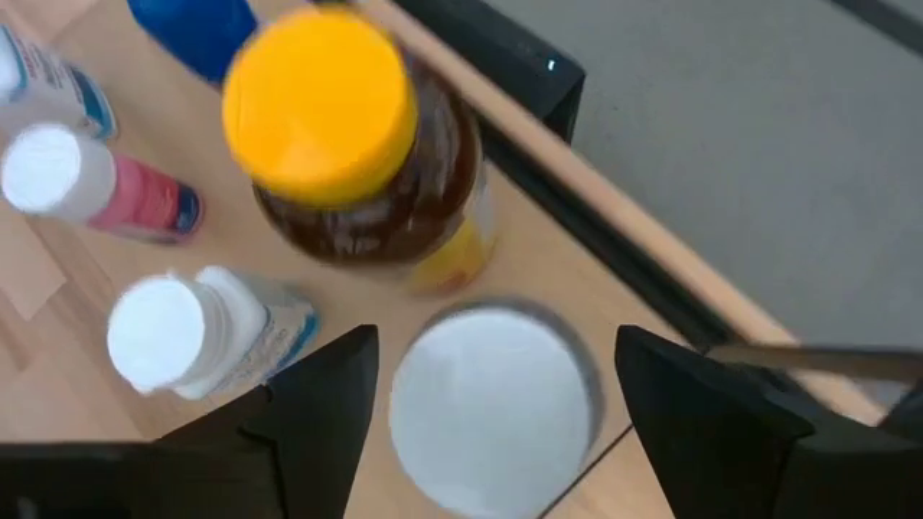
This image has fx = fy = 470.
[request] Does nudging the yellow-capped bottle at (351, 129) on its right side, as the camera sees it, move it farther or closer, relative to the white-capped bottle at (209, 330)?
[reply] Closer.
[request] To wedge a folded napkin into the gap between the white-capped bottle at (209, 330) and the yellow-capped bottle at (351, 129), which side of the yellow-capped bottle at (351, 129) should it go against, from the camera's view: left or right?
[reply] Left.
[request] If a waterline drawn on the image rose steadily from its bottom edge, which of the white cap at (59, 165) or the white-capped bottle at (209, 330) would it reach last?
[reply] The white cap.
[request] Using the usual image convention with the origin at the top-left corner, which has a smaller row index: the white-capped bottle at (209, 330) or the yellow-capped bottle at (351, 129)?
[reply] The yellow-capped bottle.
